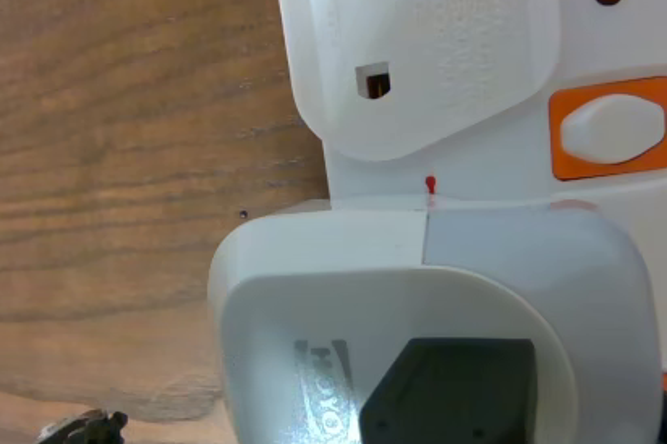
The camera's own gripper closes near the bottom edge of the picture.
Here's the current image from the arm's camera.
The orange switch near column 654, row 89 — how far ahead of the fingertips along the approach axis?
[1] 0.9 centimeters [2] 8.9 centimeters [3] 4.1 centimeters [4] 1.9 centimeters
[4] 1.9 centimeters
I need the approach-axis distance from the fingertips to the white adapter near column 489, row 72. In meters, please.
0.021 meters
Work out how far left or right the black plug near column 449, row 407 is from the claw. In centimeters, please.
right 1.1 centimeters
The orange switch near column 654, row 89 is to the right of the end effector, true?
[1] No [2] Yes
[2] Yes
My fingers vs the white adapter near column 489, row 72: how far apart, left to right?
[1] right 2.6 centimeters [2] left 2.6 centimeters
[1] right 2.6 centimeters
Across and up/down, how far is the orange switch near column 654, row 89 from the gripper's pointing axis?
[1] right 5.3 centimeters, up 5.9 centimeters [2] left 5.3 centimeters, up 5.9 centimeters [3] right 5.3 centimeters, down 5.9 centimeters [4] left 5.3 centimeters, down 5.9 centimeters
[1] right 5.3 centimeters, up 5.9 centimeters
